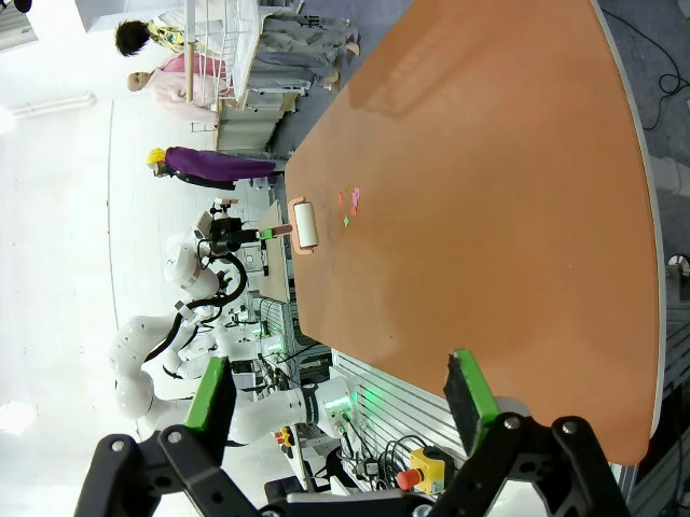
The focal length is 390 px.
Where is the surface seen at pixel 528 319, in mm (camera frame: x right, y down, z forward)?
(202, 59, 396)

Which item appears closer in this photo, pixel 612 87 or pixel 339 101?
pixel 612 87

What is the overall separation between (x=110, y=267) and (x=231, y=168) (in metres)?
1.984

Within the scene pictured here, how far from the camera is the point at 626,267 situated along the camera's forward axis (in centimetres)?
27.5

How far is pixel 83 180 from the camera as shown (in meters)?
4.078

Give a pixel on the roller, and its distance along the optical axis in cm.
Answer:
[303, 227], 92.5 cm

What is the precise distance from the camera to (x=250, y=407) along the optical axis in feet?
3.579

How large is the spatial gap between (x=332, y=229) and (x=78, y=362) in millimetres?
4481

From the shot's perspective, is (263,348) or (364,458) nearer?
(364,458)

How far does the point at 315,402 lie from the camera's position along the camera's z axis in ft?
3.767

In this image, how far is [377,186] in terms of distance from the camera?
73.4 centimetres

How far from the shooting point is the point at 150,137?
4.513 m

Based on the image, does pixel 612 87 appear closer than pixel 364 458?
Yes

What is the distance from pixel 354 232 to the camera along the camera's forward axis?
0.866 metres

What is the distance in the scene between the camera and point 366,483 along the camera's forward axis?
1.068 metres

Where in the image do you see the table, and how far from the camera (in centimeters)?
[508,194], 40.9 centimeters

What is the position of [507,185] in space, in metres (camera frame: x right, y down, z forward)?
(0.183, -0.091, 0.410)

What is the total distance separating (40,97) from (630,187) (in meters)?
5.759

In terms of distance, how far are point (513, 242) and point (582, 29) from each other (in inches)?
9.63
